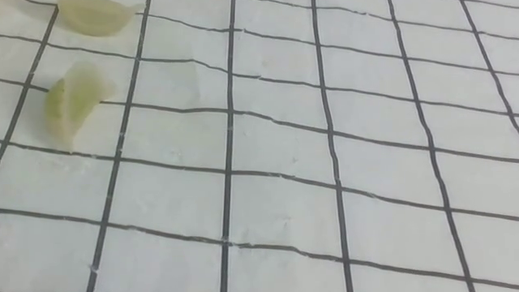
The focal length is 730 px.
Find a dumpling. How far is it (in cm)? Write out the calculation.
Position in the image: (83, 89)
Edge pixels: (52, 87), (89, 113)
Apparent size = sqrt((89 - 52)^2 + (113 - 87)^2) = 45 px
Actual size: about 2.1 cm
Distance = focal length * actual size / apparent size = 730 * 2.1 / 45 = 34.1 cm
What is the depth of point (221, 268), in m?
0.269
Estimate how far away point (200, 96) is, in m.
0.343
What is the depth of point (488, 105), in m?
0.353
